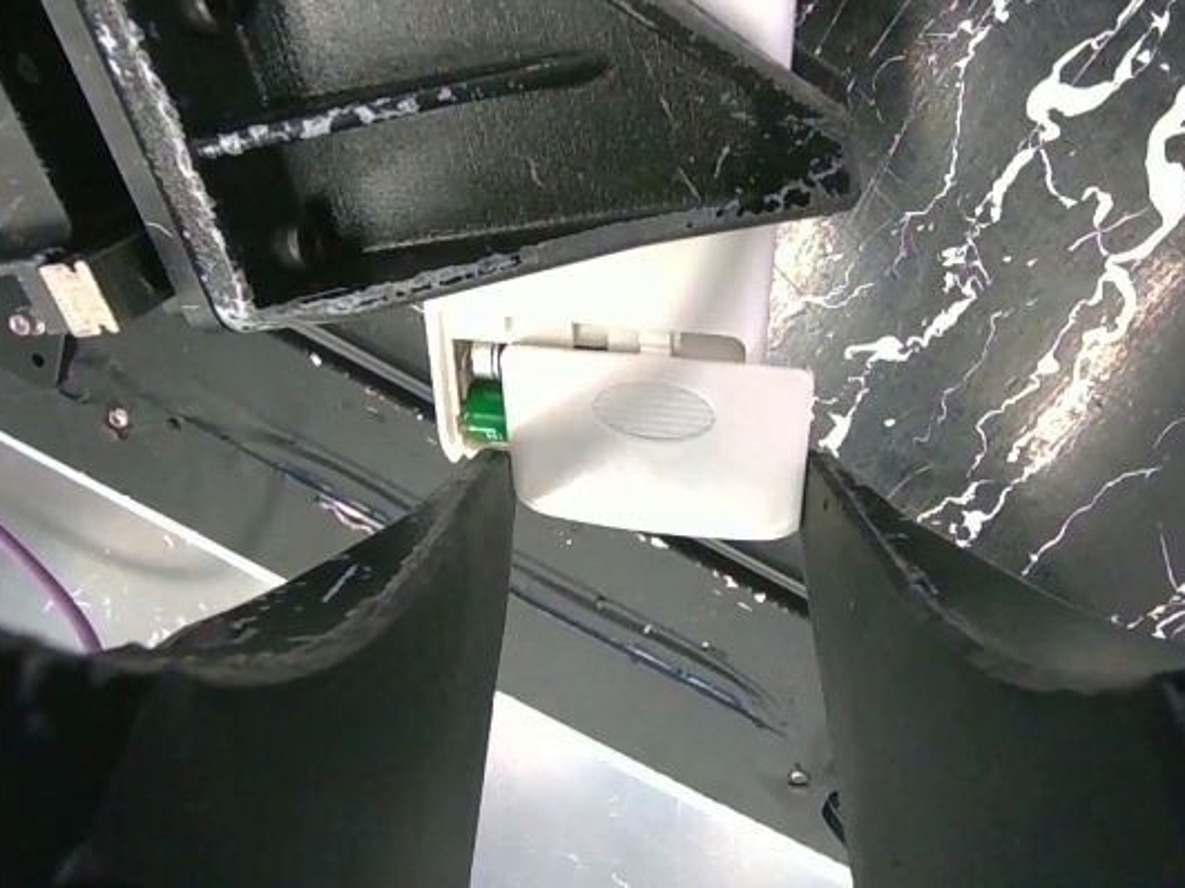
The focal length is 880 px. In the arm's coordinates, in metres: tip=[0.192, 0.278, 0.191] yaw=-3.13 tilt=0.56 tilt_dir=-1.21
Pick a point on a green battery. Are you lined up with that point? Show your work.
Green battery: at (485, 411)
Going straight down, the gripper lands at: (661, 475)
Gap right in the picture ≈ -0.028 m
Gap up in the picture ≈ 0.013 m
Picture right, in the arm's axes = (cos(yaw), sin(yaw)) = (cos(-3.13), sin(-3.13)) = (-1.000, -0.012)
Picture up, in the arm's axes = (-sin(yaw), cos(yaw)) = (0.012, -1.000)
Move = gap right × picture right + gap up × picture up = -0.028 × (-1.000, -0.012) + 0.013 × (0.012, -1.000) = (0.028, -0.013) m
Goal = tip + move = (0.192, 0.278) + (0.028, -0.013) = (0.220, 0.265) m
Distance to move = √(0.028² + (-0.013)²) = 0.031 m
Lined up (within 0.02 m)? 0.031 ≥ 0.02, so no
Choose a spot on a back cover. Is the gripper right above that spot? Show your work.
Back cover: at (659, 418)
Going straight down, the gripper lands at: (661, 475)
Gap right in the picture ≈ 0.001 m
Gap up in the picture ≈ 0.015 m
Picture right, in the arm's axes = (cos(yaw), sin(yaw)) = (cos(-3.13), sin(-3.13)) = (-1.000, -0.012)
Picture up, in the arm's axes = (-sin(yaw), cos(yaw)) = (0.012, -1.000)
Move = gap right × picture right + gap up × picture up = 0.001 × (-1.000, -0.012) + 0.015 × (0.012, -1.000) = (-0.001, -0.015) m
Goal = tip + move = (0.192, 0.278) + (-0.001, -0.015) = (0.191, 0.263) m
Distance to move = √((-0.001)² + (-0.015)²) = 0.015 m
Lined up (within 0.02 m)? 0.015 < 0.02, so yes
